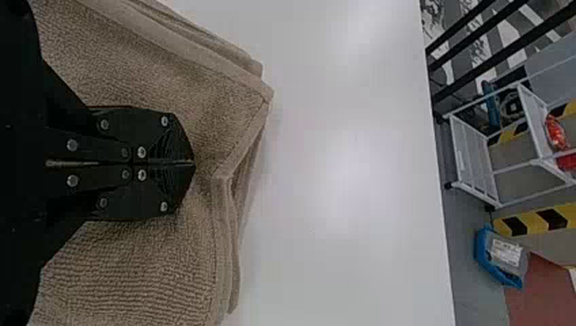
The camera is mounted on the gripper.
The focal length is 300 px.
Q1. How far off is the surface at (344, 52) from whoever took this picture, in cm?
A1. 37.5 centimeters

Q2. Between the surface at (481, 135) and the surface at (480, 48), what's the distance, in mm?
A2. 1375 millimeters

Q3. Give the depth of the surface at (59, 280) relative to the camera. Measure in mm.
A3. 151 millimeters

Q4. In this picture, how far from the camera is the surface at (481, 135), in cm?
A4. 211.6 centimeters

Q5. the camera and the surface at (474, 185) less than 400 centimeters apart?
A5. yes

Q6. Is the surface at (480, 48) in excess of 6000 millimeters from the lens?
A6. no

